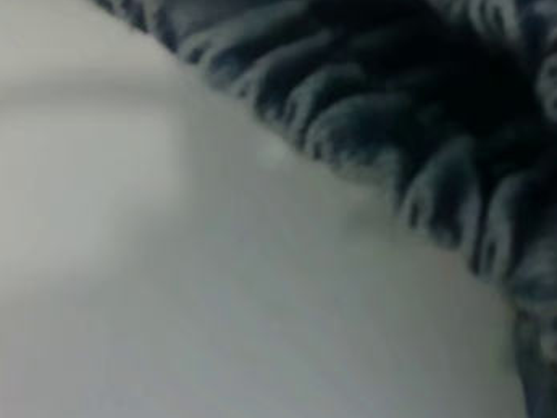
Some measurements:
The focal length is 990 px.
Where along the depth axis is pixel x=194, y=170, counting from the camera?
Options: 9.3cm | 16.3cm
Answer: 16.3cm
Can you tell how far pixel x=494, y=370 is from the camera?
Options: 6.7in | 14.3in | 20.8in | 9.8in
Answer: 6.7in
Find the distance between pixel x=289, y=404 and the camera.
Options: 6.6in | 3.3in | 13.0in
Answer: 6.6in
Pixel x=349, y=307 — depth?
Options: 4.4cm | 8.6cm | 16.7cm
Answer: 16.7cm
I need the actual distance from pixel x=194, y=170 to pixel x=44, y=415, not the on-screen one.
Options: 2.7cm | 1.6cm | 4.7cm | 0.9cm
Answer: 4.7cm
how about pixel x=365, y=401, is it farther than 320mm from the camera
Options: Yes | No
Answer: No
